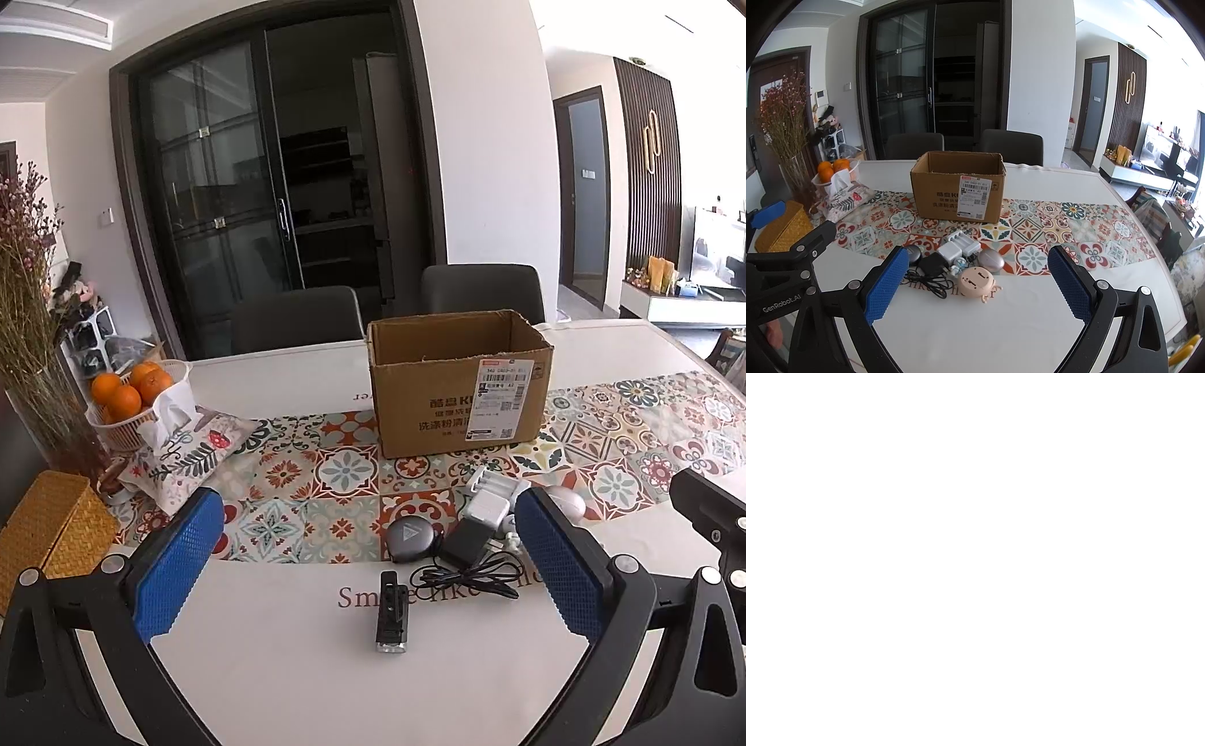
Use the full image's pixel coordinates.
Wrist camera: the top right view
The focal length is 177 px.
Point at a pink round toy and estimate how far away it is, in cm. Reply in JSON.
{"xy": [977, 281], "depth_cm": 31.2}
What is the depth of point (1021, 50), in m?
1.087
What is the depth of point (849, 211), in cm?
48.7
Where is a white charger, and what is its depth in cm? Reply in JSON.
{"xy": [966, 241], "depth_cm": 42.9}
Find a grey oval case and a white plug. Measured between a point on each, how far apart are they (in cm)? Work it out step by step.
Grey oval case: at (990, 259), depth ~ 36.4 cm
White plug: at (948, 251), depth ~ 37.7 cm
Offset in the image plane ~ 9.2 cm
Depth offset = 37.7 - 36.4 = 1.3 cm
Straight-line distance = sqrt(offset in the image plane**2 + depth offset**2) = sqrt(9.2**2 + 1.3**2) = 9.3 cm
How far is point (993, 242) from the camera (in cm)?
44.1
